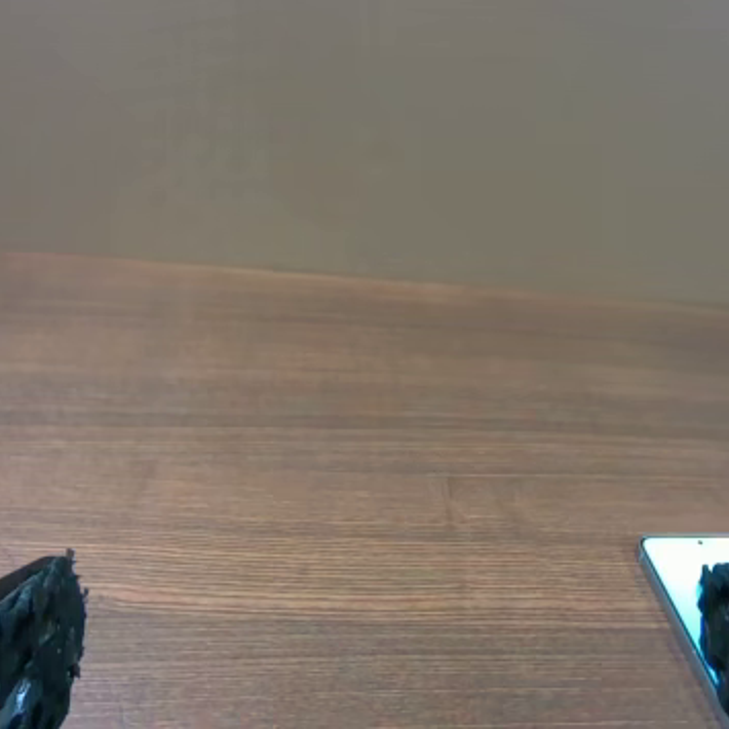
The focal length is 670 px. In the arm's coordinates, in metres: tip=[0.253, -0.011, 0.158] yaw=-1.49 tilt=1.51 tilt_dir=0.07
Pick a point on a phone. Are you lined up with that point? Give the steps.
Phone: at (676, 555)
Spot straight below the gripper: below the image
Gap right in the image ≈ 0.162 m
Gap up in the image ≈ 0.186 m
Image right, in the arm's axes = (cos(yaw), sin(yaw)) = (cos(-1.49), sin(-1.49)) = (0.081, -0.997)
Image up, in the arm's axes = (-sin(yaw), cos(yaw)) = (0.997, 0.081)
Move = gap right * image right + gap up * image up = 0.162 * (0.081, -0.997) + 0.186 * (0.997, 0.081) = (0.199, -0.146) m
New position = tip + move = (0.253, -0.011) + (0.199, -0.146) = (0.452, -0.157) m
Distance to move = sqrt(0.199^2 + (-0.146)^2) = 0.247 m
Lined up (within 0.02 m)? 0.247 >= 0.02, so no
